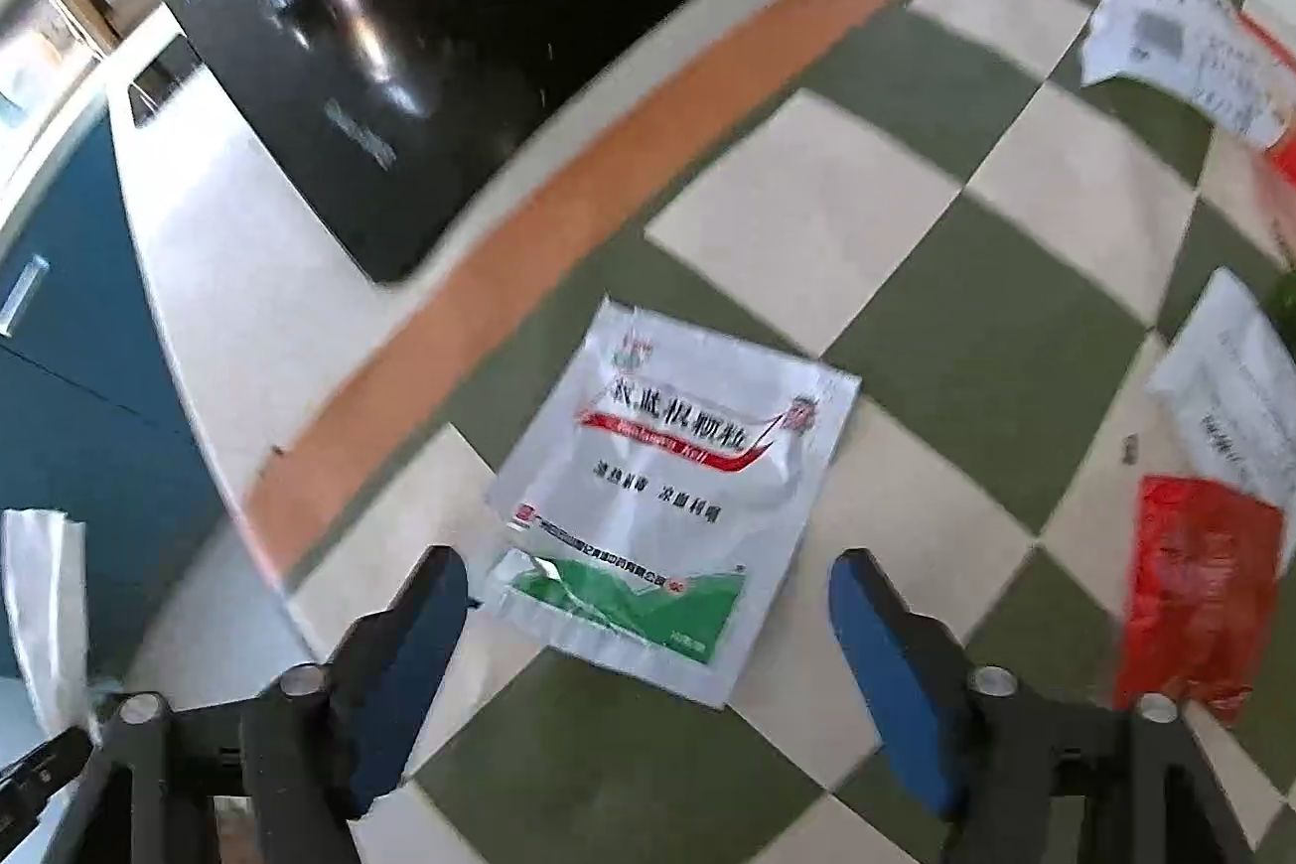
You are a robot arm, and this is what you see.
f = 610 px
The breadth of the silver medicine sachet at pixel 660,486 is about 2.9 in.
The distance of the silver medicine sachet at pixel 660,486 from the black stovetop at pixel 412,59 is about 8.7 in.
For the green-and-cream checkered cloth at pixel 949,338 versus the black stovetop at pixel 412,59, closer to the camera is the green-and-cream checkered cloth.
